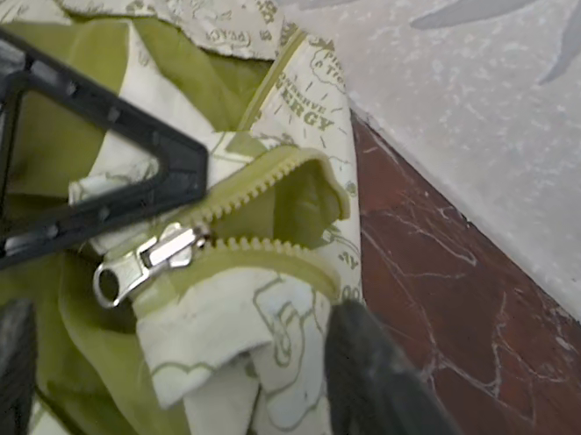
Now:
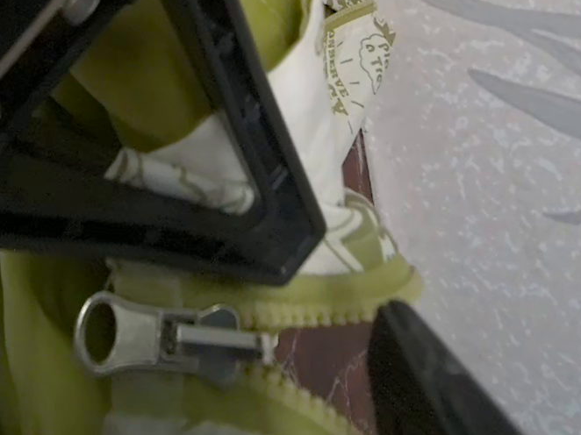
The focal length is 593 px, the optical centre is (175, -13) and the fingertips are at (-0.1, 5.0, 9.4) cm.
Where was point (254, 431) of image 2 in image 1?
[215, 273]
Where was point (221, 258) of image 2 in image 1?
[154, 201]
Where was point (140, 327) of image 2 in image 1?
[130, 267]
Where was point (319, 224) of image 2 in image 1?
[202, 148]
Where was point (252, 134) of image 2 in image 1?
[125, 126]
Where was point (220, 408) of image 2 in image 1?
[192, 275]
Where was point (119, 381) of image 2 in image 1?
[134, 303]
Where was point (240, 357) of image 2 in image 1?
[193, 245]
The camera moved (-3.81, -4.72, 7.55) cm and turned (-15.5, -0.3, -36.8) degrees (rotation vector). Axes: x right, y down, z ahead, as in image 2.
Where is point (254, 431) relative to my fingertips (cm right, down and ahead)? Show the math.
Same point in image 1: (215, 273)
Lens distortion: small
Without the rotation = (215, 273) rotated by (15.5, 0.3, 36.8) degrees = (97, 75)
Parallax in y = 75 - 431 = -356 px
Pixels from centre = 75 - (-13) = 88 px
Depth = (focal length × move down - pixels from centre × move ahead) / parallax = (593 × (-4.72) - 88 × 7.55) / (-356) = (-2798.96 - 664.4) / (-356) = -3463.36 / (-356) = 9.7 cm
Right of the camera ≈ 1.3 cm
Down from the camera ≈ 6.8 cm
Offset = (right, down, depth) - fingertips = (1.3, 6.8, 9.7) - (-0.1, 5.0, 9.4) = (1.4, 1.8, 0.3) cm
Between the fingers? maybe
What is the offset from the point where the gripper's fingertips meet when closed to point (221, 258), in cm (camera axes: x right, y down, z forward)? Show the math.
Same point in image 1: (154, 201)
Lens distortion: small
Without the rotation = (154, 201) rotated by (15.5, 0.3, 36.8) degrees = (89, -8)
Parallax in y = -8 - 258 = -266 px
Pixels from centre = -8 - (-13) = 5 px
Depth = (focal length × move down - pixels from centre × move ahead) / parallax = (593 × (-4.72) - 5 × 7.55) / (-266) = (-2798.96 - 37.75) / (-266) = -2836.71 / (-266) = 10.7 cm
Right of the camera ≈ 0.8 cm
Down from the camera ≈ 4.6 cm
Offset = (right, down, depth) - fingertips = (0.8, 4.6, 10.7) - (-0.1, 5.0, 9.4) = (0.9, -0.4, 1.3) cm
Between the fingers? maybe
